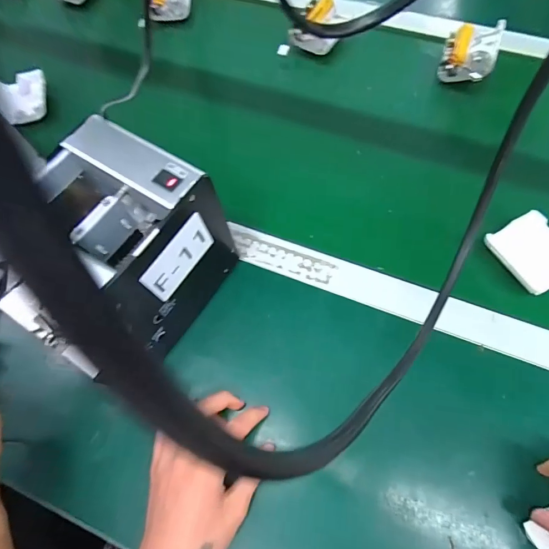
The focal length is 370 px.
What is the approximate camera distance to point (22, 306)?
0.32m

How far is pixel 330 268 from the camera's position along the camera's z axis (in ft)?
1.35

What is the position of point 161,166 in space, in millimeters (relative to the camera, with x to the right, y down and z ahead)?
(-88, -82, 298)

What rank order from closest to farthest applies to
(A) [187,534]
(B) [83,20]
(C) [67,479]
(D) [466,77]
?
(A) [187,534], (C) [67,479], (D) [466,77], (B) [83,20]

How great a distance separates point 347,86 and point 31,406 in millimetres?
566

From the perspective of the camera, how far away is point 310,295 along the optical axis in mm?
400

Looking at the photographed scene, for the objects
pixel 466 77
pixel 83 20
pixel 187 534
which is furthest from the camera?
pixel 83 20

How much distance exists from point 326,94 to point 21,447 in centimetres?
57.1

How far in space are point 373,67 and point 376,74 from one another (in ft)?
0.04

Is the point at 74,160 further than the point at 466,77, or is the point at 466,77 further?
the point at 466,77

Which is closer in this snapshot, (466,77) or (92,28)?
(466,77)

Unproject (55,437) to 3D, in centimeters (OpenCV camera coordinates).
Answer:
(-23.2, 17.5, 38.0)

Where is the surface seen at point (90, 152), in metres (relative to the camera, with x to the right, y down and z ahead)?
(-0.148, -0.096, 0.310)

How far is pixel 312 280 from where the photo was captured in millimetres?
406

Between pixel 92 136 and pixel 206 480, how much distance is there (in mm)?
295

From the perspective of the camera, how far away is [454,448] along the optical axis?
1.092 feet

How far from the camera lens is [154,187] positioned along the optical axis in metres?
0.29

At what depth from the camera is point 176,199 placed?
28.3 cm

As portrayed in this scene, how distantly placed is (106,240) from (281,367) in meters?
0.21

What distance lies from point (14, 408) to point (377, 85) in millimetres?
600

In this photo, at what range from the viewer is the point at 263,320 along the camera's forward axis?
399 mm

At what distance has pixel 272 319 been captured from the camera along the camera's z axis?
1.307 feet

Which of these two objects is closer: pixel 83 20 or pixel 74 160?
pixel 74 160
